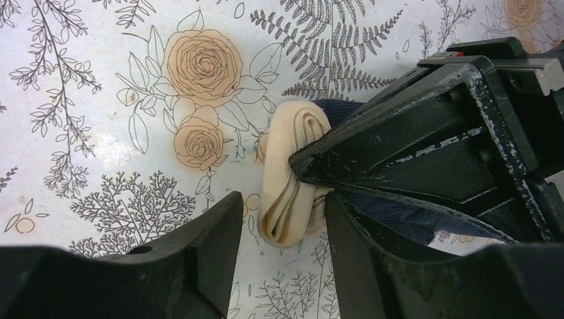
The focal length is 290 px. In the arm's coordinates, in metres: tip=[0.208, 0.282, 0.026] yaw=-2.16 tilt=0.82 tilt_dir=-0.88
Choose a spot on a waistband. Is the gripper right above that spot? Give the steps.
Waistband: at (278, 159)
Going straight down, the gripper lands at: (283, 198)
Gap right in the picture ≈ -0.003 m
Gap up in the picture ≈ 0.019 m
Picture right, in the arm's axes = (cos(yaw), sin(yaw)) = (cos(-2.16), sin(-2.16)) = (-0.556, -0.831)
Picture up, in the arm's axes = (-sin(yaw), cos(yaw)) = (0.831, -0.556)
Move = gap right × picture right + gap up × picture up = -0.003 × (-0.556, -0.831) + 0.019 × (0.831, -0.556) = (0.017, -0.008) m
New position = tip + move = (0.208, 0.282) + (0.017, -0.008) = (0.225, 0.274) m
Distance to move = √(0.017² + (-0.008)²) = 0.019 m
Lined up (within 0.02 m)? 0.019 < 0.02, so yes
